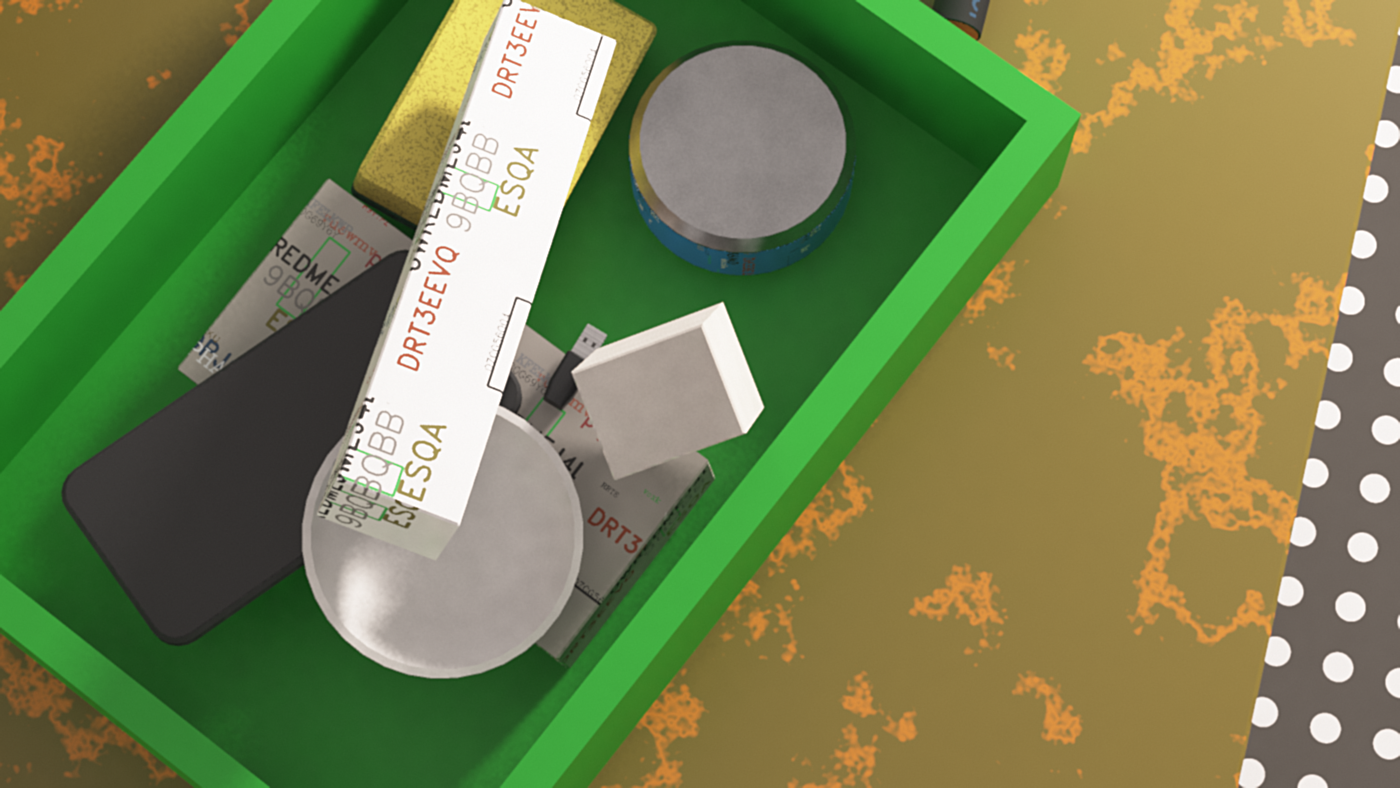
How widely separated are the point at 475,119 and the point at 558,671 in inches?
8.07

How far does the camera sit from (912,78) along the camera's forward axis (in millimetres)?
1134

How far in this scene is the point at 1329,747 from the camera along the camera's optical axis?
1.912 meters

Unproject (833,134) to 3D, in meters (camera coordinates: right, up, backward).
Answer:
(0.050, 0.097, -1.133)

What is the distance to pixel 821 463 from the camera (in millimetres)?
1090

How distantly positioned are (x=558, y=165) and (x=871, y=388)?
0.136 meters

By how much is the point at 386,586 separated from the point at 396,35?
0.236m

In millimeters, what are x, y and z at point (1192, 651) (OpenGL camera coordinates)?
(181, -95, -1116)

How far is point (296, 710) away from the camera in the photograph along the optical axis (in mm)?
1107

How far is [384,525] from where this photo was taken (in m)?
1.012

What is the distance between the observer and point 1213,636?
43.98 inches

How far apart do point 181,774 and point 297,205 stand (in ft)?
0.750

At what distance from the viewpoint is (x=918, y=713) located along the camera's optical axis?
110.9 cm

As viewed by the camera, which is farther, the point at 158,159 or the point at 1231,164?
the point at 1231,164

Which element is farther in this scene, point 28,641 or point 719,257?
point 719,257

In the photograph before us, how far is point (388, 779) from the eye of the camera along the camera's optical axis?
1100mm
